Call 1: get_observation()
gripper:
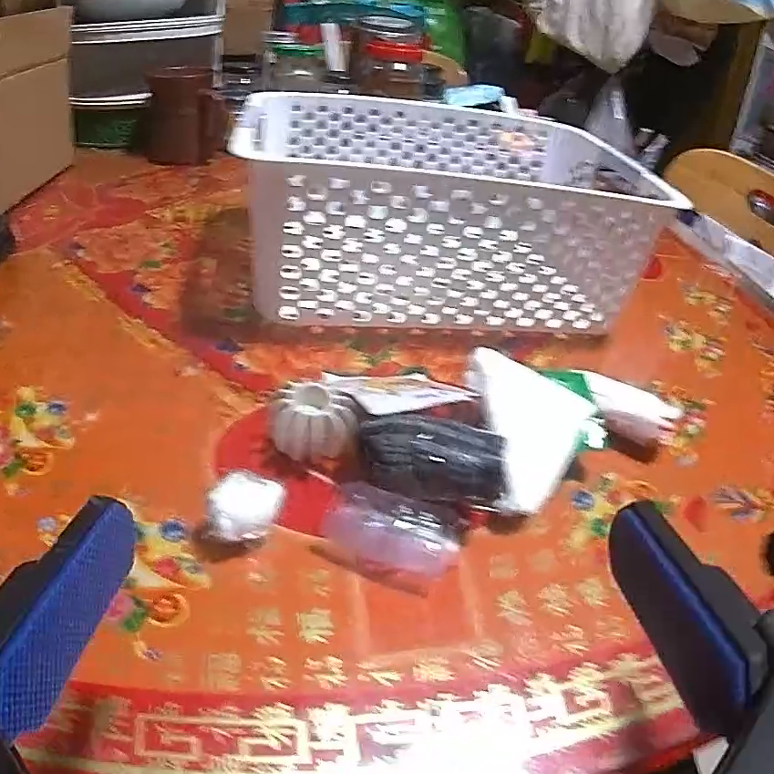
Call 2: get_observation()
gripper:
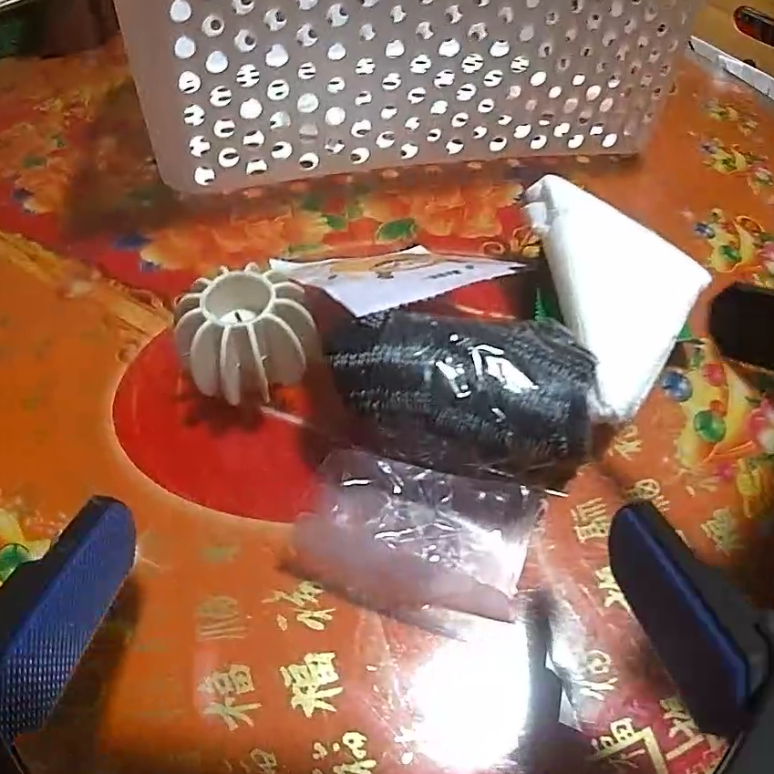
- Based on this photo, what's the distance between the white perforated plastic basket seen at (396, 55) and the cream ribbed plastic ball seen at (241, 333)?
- around 13.1 cm
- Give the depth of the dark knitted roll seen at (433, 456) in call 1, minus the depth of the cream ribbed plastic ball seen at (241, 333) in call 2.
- 8.9 cm
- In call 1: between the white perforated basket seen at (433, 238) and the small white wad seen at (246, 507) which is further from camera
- the white perforated basket
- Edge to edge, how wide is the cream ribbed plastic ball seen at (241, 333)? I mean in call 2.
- around 4.0 cm
